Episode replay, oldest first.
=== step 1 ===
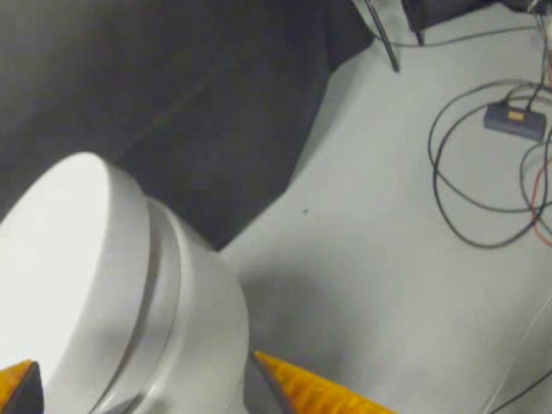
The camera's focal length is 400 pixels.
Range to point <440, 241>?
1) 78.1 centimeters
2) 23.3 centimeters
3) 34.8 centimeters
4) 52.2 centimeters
4
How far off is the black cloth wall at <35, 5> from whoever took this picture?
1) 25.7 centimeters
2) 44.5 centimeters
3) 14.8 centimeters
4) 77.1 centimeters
2
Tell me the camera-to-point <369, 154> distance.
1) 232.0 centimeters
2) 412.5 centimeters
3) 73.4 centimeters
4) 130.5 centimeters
3
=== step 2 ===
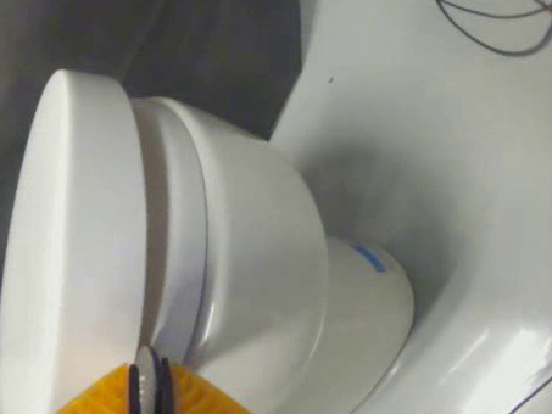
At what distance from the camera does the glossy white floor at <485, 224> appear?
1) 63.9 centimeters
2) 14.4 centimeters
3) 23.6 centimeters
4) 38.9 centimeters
4
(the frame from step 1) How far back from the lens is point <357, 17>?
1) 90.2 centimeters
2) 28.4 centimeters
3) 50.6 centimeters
1
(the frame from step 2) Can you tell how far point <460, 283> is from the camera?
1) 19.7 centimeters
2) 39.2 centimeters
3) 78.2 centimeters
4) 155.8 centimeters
2
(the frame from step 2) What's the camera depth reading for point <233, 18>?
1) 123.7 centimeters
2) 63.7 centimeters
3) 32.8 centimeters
2
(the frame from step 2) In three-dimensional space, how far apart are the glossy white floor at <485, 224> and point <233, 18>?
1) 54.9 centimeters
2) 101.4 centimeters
1
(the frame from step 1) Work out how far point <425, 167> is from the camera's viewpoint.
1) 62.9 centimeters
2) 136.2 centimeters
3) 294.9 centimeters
1
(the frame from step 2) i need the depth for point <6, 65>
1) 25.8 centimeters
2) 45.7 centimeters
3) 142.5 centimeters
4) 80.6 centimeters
2
